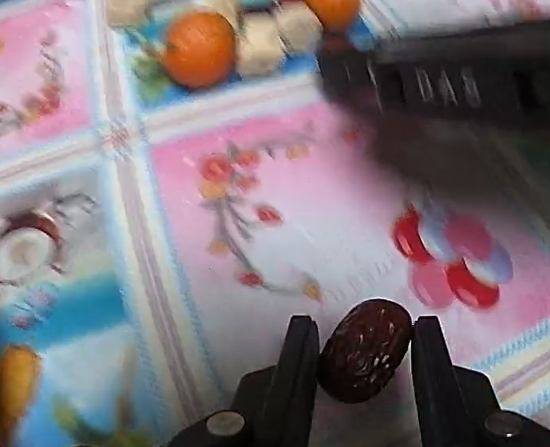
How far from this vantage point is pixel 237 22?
0.24 metres

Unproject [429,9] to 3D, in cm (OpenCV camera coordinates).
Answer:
(8.4, -12.2, 25.1)

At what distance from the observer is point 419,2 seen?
0.26 metres

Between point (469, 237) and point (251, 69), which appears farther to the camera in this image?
point (251, 69)

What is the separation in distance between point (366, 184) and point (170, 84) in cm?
10.1

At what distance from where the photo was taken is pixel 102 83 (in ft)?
0.71

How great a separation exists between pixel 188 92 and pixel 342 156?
0.08 m

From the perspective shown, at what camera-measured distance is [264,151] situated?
190 mm

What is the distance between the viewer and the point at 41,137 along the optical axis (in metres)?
0.20

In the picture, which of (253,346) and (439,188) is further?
(439,188)

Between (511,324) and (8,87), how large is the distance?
24.8 centimetres

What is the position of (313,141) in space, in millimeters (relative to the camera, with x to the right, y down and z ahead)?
(15, -32, 193)

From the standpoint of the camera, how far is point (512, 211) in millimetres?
171

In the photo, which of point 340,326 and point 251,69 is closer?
point 340,326

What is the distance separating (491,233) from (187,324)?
0.11 m

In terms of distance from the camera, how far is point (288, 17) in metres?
0.21

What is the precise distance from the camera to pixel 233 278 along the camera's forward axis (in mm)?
159

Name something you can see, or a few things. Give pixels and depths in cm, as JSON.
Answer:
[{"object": "fruit-print tablecloth", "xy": [290, 183], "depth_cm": 18.1}, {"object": "dark red date", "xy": [368, 350], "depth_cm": 11.4}]
